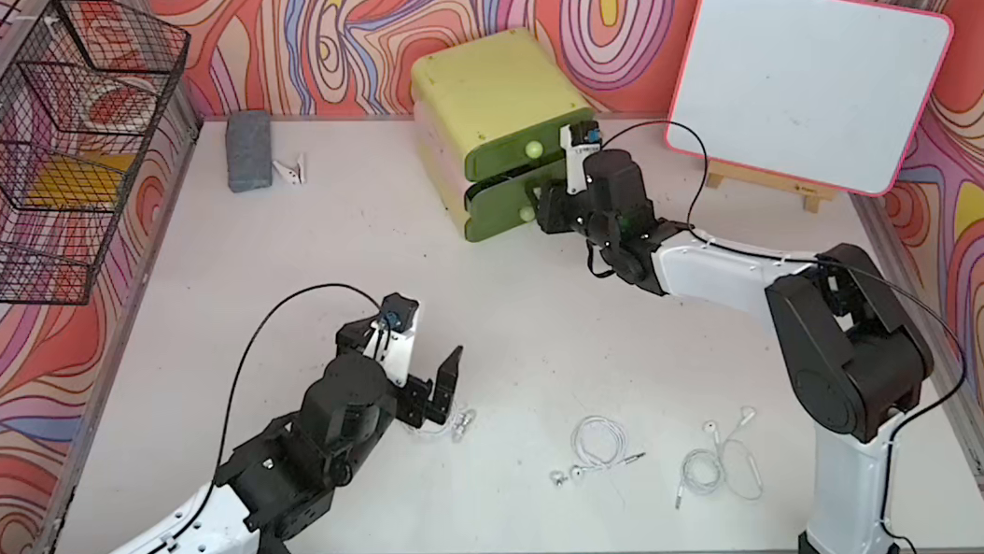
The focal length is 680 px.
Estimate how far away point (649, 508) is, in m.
0.82
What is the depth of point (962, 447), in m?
0.88
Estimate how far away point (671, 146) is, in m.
1.11
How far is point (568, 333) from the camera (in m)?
0.95
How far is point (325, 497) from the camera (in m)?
0.60
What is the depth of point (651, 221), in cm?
79.2
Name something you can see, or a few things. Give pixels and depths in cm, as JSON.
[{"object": "grey whiteboard eraser", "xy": [249, 155], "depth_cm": 113.7}, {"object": "pink framed whiteboard", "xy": [827, 91], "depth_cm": 107.3}, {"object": "small white clip", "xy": [296, 174], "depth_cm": 111.6}]
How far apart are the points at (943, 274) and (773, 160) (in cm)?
28.7
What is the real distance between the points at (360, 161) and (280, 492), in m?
0.66
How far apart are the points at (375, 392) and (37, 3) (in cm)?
63.2
